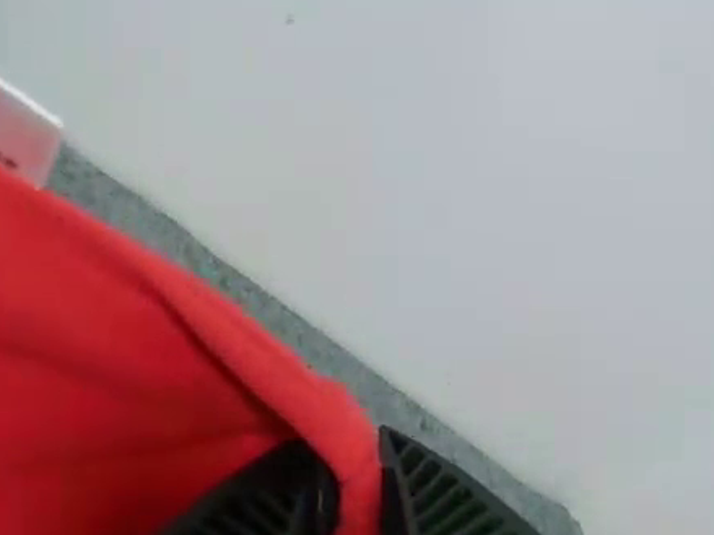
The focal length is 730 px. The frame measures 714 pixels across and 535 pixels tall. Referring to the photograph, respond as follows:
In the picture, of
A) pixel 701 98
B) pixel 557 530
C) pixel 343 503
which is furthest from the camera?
pixel 557 530

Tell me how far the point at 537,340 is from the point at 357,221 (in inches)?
5.63

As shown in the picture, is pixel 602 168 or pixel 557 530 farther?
pixel 557 530

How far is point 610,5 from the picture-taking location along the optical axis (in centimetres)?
32.5

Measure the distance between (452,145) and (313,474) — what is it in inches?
11.47

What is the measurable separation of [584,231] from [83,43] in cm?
27.4

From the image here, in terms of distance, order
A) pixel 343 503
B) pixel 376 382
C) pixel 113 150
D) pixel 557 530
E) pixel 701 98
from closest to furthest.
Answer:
pixel 343 503 < pixel 701 98 < pixel 113 150 < pixel 376 382 < pixel 557 530

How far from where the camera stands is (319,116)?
0.385 meters

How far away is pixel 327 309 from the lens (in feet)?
1.522

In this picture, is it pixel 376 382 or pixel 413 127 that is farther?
pixel 376 382

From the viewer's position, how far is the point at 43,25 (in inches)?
14.42

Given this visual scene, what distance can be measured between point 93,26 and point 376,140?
5.66 inches

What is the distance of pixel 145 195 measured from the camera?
407mm

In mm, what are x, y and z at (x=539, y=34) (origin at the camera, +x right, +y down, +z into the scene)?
(84, -107, 339)

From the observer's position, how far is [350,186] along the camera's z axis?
41.1 centimetres

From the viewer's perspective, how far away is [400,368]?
489 mm

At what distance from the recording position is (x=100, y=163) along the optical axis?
0.394 metres

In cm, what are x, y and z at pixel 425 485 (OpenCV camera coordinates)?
(1.0, 3.3, 11.0)

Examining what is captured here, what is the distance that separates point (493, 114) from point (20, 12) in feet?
0.750

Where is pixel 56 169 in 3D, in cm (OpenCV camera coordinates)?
(-14.4, -4.7, 37.1)

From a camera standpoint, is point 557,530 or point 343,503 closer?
point 343,503

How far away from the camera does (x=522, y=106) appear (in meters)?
0.363

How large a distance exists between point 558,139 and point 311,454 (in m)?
0.289
